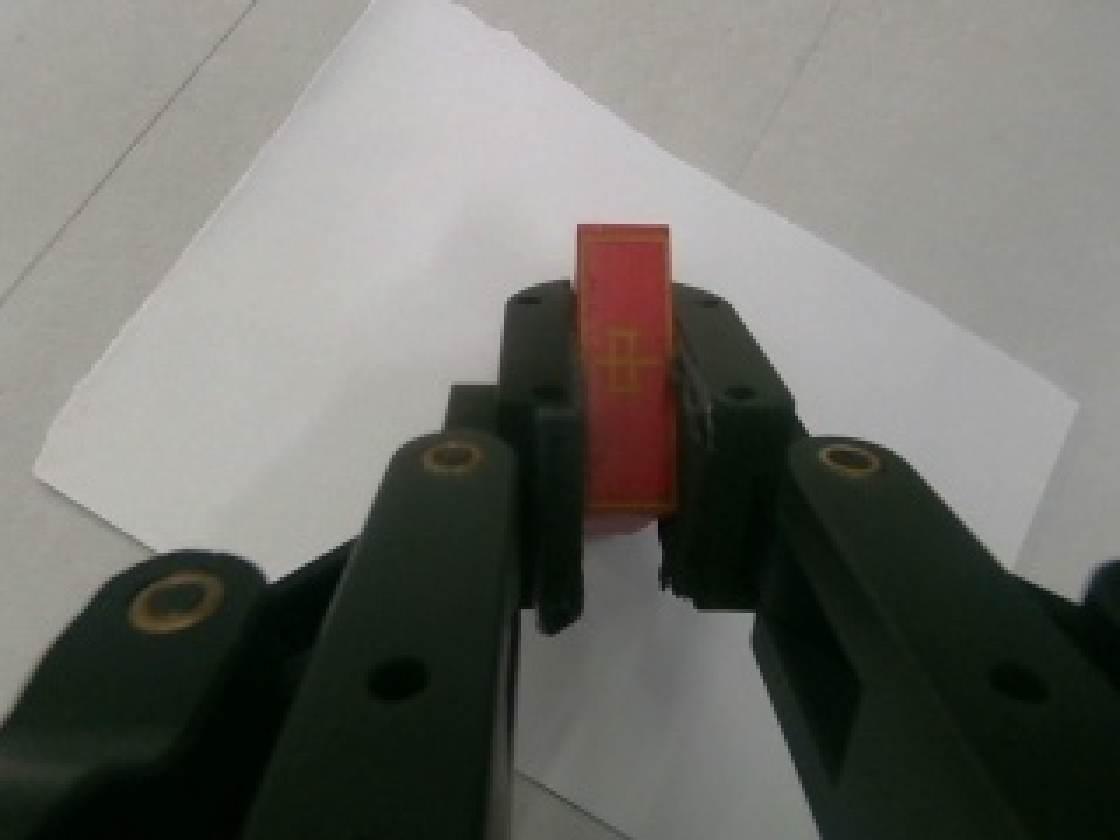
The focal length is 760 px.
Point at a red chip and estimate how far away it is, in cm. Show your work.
Pixel: (624, 334)
Edge pixels: (622, 224), (631, 511)
Apparent span = √((631 - 622)² + (511 - 224)²) = 287 px
Physical span ≈ 3.9 cm
Depth = focal length × physical span / apparent span = 760 × 3.9 / 287 = 10.3 cm
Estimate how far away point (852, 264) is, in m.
0.14
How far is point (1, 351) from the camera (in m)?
0.12
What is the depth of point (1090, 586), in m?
0.07
